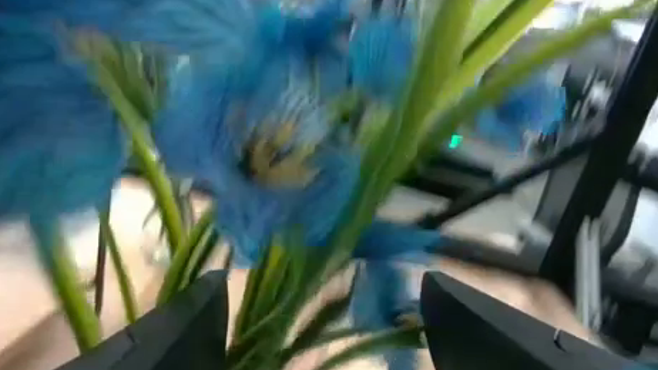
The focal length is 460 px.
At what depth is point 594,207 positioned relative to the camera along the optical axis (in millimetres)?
667

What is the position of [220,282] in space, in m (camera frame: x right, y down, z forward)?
(-0.024, 0.021, 0.097)

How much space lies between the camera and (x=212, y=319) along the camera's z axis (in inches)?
3.38

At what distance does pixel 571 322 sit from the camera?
606mm

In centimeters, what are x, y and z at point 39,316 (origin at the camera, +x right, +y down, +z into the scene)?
(-21.1, 9.6, 31.1)

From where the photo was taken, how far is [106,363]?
0.059 meters

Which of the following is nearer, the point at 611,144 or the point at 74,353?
the point at 74,353

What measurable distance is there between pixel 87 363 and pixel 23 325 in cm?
30.9

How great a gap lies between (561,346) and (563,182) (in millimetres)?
699

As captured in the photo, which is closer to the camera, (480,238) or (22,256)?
(22,256)

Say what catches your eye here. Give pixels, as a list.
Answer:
- stems (281, 271)

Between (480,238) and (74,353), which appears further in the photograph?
(480,238)

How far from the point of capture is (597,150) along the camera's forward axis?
63.8 centimetres

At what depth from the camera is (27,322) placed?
0.302 meters

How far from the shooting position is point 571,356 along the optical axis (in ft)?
0.224

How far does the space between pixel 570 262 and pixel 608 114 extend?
21.9 cm

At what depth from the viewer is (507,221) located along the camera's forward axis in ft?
2.572

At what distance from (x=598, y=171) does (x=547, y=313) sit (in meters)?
0.202
